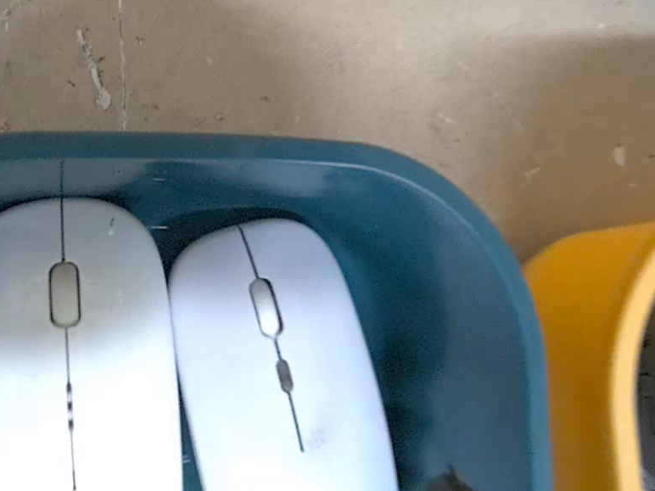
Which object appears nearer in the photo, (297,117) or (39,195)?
(39,195)

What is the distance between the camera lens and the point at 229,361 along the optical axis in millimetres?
166

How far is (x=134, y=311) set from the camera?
0.149 metres

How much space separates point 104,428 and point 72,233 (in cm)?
4.9

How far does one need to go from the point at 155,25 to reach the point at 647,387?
187 mm

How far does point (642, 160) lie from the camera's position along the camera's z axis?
246 millimetres

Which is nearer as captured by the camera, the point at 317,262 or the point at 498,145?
the point at 317,262

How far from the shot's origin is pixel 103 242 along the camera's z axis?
147 millimetres

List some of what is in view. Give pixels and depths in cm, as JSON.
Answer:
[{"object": "blue bin", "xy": [469, 240], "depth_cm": 14.5}]

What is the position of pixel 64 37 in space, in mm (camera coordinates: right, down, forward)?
(-85, -63, 167)

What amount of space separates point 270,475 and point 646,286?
0.105 m

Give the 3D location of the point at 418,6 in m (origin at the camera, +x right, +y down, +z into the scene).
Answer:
(0.031, -0.082, 0.214)

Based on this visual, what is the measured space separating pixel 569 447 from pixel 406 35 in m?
0.130

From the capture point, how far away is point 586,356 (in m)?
0.169

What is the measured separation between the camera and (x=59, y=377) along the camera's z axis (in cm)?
13.8

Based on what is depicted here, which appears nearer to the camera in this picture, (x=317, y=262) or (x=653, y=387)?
(x=317, y=262)

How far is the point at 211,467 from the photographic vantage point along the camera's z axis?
0.165 m

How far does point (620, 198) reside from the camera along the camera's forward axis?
9.52 inches
